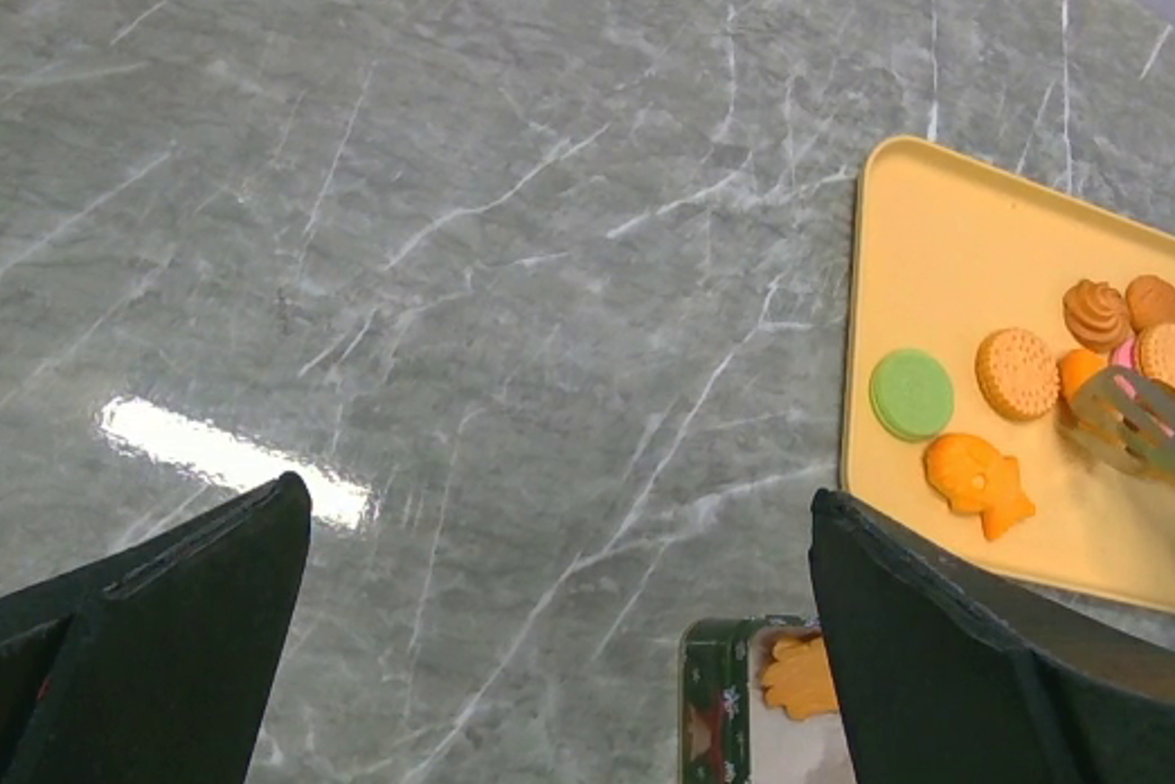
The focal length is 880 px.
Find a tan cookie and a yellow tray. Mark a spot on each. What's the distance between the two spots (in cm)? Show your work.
Tan cookie: at (1016, 370), depth ≈ 44.9 cm
Yellow tray: at (966, 248), depth ≈ 47.4 cm
Gap in the image plane ≈ 6.8 cm
Depth gap = 47.4 - 44.9 = 2.5 cm
Distance = √(gap in the image plane² + depth gap²) = √(6.8² + 2.5²) = 7.2 cm
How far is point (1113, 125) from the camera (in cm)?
54.4
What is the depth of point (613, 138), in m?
0.418
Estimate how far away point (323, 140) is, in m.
0.369
